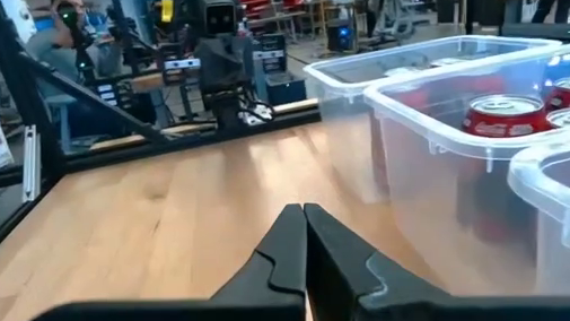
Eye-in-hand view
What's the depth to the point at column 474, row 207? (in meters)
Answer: Approximately 0.254 metres
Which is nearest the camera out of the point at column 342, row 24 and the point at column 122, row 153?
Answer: The point at column 122, row 153
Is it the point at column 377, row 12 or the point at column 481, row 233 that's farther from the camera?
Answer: The point at column 377, row 12
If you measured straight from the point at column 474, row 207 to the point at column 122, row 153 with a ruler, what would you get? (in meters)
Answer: Approximately 0.688 metres
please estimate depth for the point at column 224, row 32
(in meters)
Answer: Approximately 0.520 metres
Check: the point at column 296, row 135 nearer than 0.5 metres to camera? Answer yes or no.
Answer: No
